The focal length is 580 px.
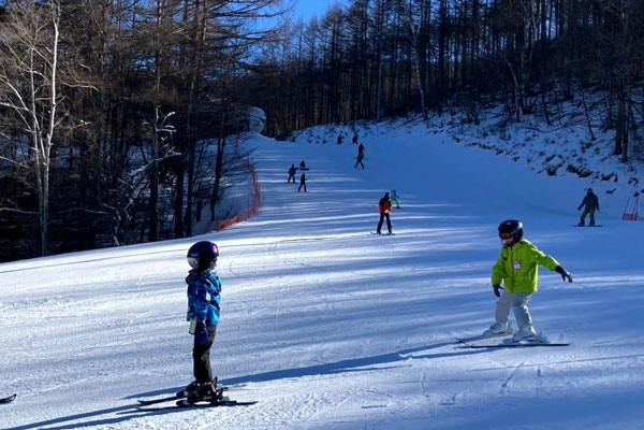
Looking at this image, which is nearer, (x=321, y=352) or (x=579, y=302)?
(x=321, y=352)

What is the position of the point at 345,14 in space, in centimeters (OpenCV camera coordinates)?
(269, -2330, 6806)

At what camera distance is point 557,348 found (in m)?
6.41

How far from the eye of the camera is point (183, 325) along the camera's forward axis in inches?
327

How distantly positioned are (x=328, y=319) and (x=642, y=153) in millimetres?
25937

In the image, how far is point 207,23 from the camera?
984 inches

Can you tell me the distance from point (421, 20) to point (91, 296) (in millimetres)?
55653

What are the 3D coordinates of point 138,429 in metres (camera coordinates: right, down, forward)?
(-1.47, 1.72, 4.70)

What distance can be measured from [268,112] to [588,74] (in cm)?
4565

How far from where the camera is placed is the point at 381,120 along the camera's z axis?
5550 cm

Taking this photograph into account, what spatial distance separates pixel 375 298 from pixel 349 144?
40.7 metres

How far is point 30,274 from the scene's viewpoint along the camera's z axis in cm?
1305

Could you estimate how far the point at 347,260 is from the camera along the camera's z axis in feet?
44.5

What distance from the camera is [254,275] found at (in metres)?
11.8

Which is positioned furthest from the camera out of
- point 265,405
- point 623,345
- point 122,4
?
point 122,4

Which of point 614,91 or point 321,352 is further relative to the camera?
point 614,91

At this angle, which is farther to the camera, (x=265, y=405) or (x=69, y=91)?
(x=69, y=91)

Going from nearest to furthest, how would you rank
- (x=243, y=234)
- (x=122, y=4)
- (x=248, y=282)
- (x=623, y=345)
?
(x=623, y=345)
(x=248, y=282)
(x=243, y=234)
(x=122, y=4)

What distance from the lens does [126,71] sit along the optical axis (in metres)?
24.5

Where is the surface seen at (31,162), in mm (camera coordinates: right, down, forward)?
(-11573, -2075, 23312)

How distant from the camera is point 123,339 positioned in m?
7.66

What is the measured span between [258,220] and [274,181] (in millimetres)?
12977

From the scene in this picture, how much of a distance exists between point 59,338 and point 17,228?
23.6 metres
